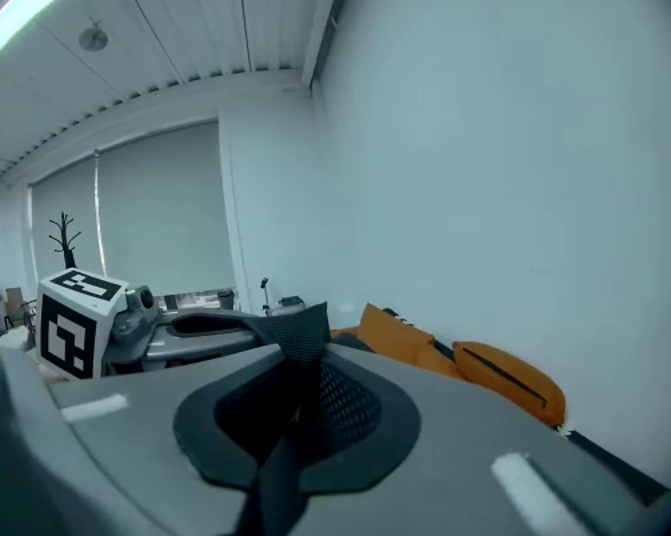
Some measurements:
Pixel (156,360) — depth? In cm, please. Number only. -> 10.8
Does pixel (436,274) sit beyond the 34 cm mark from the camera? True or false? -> True.
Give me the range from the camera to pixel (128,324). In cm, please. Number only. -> 11.0
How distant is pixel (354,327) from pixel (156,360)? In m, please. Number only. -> 1.293
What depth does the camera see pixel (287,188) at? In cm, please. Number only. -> 188.9
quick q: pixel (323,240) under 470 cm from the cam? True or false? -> True.
